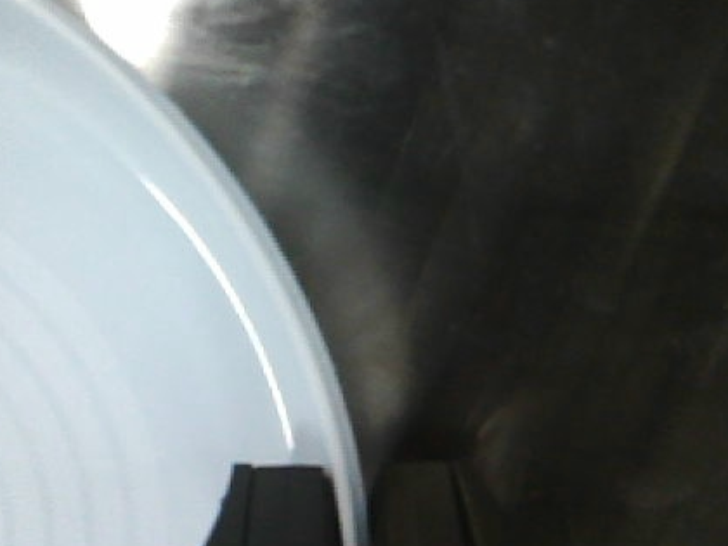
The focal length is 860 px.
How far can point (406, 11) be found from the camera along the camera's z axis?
0.120 metres

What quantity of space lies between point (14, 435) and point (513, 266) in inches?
3.19

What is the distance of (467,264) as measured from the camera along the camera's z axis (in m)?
0.122

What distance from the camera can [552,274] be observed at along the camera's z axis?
0.395ft

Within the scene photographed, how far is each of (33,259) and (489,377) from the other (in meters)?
0.070

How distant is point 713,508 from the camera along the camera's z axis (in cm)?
12.0

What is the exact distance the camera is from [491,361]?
12.3cm

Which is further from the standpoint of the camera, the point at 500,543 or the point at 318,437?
the point at 318,437

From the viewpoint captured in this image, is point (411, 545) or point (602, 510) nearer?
point (411, 545)

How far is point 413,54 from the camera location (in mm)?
120

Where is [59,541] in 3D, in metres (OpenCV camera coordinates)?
(-0.048, 0.043, 0.135)

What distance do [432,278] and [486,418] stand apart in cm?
2.2

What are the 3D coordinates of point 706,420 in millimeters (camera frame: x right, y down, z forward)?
(47, 20, 119)

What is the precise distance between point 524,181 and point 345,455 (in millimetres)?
45

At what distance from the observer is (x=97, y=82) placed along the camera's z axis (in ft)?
0.400

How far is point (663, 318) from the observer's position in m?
0.118

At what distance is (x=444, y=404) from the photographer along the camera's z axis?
0.125 m

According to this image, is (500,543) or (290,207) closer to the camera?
(500,543)

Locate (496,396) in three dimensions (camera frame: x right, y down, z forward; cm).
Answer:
(1.9, 1.8, 12.4)
